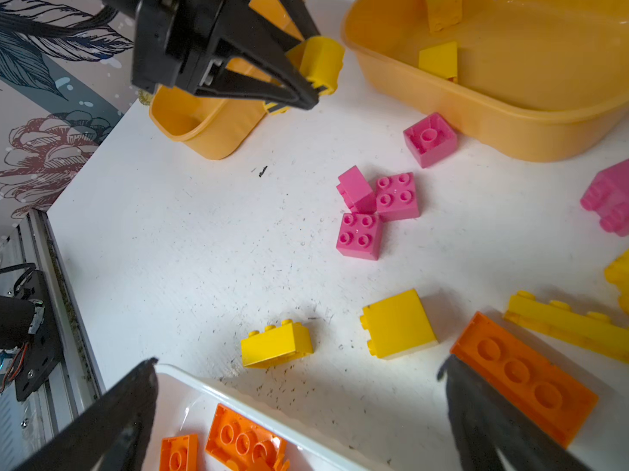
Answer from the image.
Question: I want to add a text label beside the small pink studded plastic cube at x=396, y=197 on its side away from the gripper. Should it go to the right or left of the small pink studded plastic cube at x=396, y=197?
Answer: right

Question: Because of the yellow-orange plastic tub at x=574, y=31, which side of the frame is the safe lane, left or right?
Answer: left

